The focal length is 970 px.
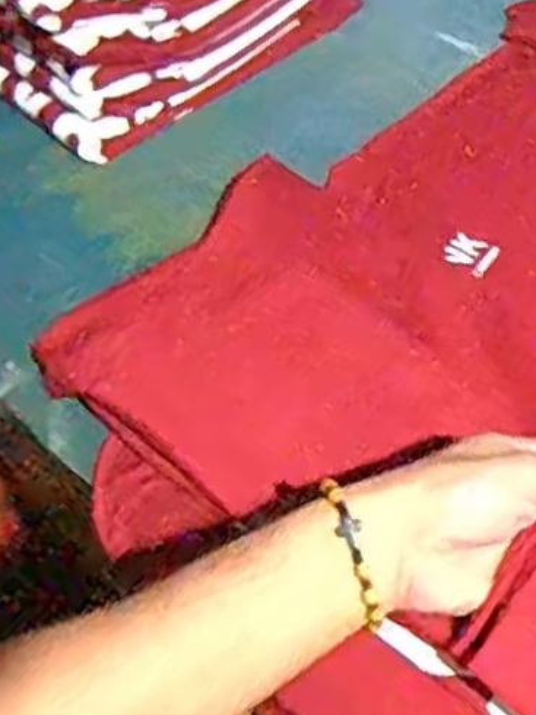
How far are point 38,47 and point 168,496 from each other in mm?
321

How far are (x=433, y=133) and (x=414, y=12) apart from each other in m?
0.174

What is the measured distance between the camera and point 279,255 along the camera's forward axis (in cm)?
61.5

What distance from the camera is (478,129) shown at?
2.152 feet

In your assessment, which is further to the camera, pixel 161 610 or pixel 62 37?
pixel 62 37

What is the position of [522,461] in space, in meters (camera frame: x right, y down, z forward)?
(0.116, 0.046, 0.442)

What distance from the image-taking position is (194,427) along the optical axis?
59.2 centimetres

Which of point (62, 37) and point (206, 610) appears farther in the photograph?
point (62, 37)

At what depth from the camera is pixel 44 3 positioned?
2.025 ft

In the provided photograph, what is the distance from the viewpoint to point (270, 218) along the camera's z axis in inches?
24.46

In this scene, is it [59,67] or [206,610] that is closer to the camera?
[206,610]

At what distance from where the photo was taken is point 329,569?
1.423ft

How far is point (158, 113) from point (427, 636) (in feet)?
1.374

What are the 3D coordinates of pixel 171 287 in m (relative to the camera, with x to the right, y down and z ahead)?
(-0.058, -0.044, 0.599)

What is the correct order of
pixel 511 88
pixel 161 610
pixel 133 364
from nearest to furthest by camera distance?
1. pixel 161 610
2. pixel 133 364
3. pixel 511 88

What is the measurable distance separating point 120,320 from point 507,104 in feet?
1.014

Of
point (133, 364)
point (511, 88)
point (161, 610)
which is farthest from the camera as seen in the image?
point (511, 88)

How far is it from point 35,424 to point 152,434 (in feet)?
0.270

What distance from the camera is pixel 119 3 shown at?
24.89 inches

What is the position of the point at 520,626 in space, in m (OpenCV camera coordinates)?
(0.115, 0.120, 0.451)

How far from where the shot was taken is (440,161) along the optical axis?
0.647 m

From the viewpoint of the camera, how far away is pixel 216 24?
0.694 meters
